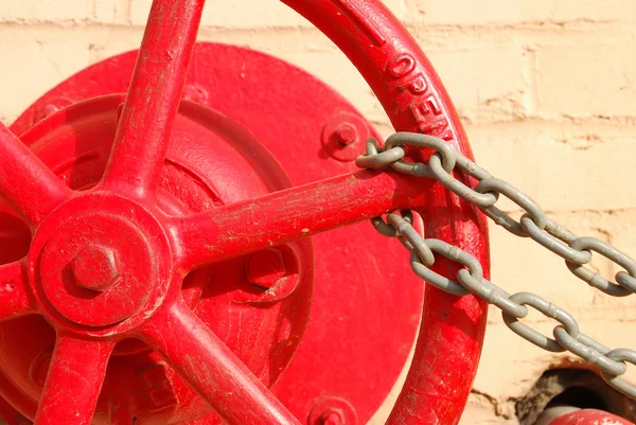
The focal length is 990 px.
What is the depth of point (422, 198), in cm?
61.8
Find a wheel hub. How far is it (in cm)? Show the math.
Pixel: (101, 261)
Opposite edges: (30, 252), (170, 269)
Span in pixels = √((170 − 30)² + (269 − 252)²) = 141 px
True span ≈ 8.8 cm
Distance = focal length × true span / span in pixels = 990 × 8.8 / 141 = 61.8 cm
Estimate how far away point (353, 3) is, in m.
0.628
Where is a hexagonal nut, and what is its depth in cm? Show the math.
Pixel: (95, 268)
Opposite edges: (73, 276), (118, 261)
Span in pixels = √((118 − 73)² + (276 − 261)²) = 47 px
True span ≈ 2.9 cm
Distance = focal length × true span / span in pixels = 990 × 2.9 / 47 = 61.1 cm
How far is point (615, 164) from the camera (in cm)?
90.5
